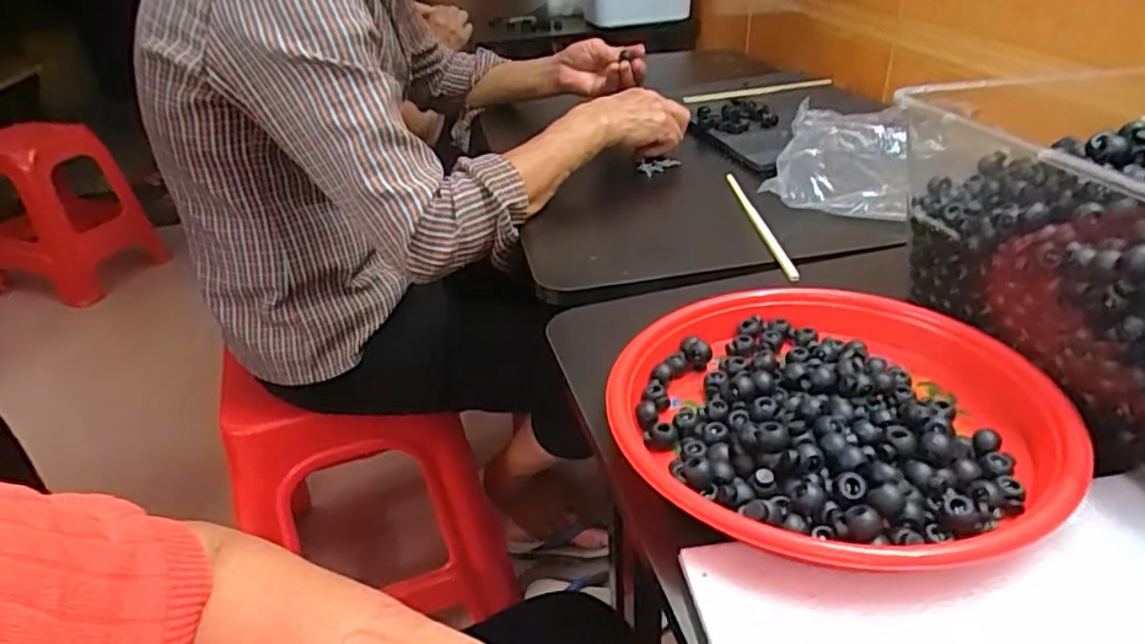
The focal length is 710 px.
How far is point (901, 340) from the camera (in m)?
0.386
